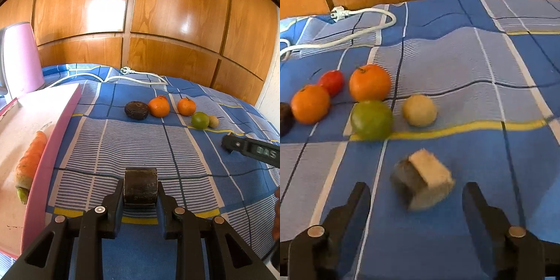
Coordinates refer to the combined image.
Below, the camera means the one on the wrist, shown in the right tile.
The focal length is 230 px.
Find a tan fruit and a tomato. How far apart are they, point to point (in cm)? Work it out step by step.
Tan fruit: at (419, 110), depth ≈ 17.2 cm
Tomato: at (331, 83), depth ≈ 22.5 cm
Offset in the image plane ≈ 9.6 cm
Depth offset = 22.5 - 17.2 = 5.3 cm
Straight-line distance = √(offset in the image plane² + depth offset²) = √(9.6² + 5.3²) = 11.0 cm
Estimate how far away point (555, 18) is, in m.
0.28
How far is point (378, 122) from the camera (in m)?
0.17
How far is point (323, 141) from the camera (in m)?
0.19
